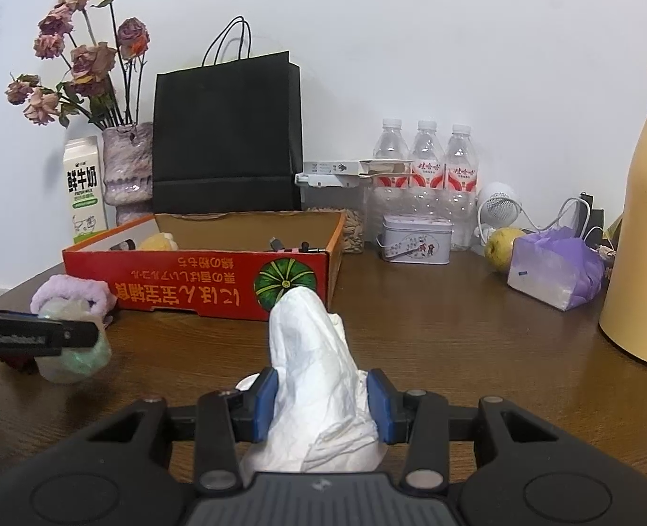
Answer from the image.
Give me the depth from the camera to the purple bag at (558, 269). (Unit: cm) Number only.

36

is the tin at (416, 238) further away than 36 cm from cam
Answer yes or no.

Yes

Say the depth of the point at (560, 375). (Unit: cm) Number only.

24

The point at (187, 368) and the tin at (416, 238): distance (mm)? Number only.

374

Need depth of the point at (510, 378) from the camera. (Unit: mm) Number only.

241

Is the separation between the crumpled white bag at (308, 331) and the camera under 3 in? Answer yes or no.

No

